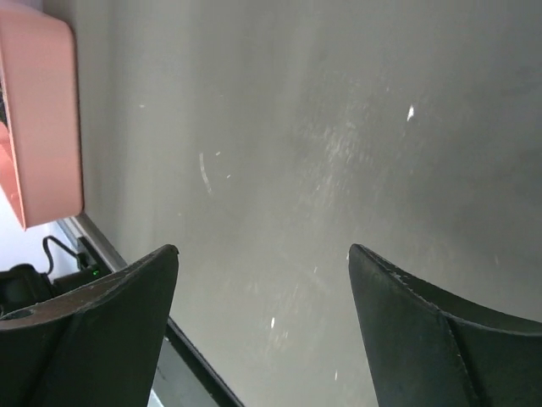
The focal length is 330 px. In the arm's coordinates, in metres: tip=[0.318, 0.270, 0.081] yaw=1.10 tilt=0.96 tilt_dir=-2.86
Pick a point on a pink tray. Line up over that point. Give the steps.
Pink tray: pixel (40, 156)
Where the gripper would land: (345, 221)
Gap right in the image ~ -0.441 m
Gap up in the image ~ 0.015 m
Image right, in the arm's axes = (cos(yaw), sin(yaw)) = (cos(1.10), sin(1.10)) = (0.454, 0.891)
Image up, in the arm's axes = (-sin(yaw), cos(yaw)) = (-0.891, 0.454)
Move = gap right * image right + gap up * image up = -0.441 * (0.454, 0.891) + 0.015 * (-0.891, 0.454) = (-0.214, -0.386) m
Goal = tip + move = (0.318, 0.270) + (-0.214, -0.386) = (0.104, -0.116) m
Distance to move = sqrt((-0.214)**2 + (-0.386)**2) = 0.441 m
Already lined up (within 0.02 m)? 0.441 >= 0.02, so no
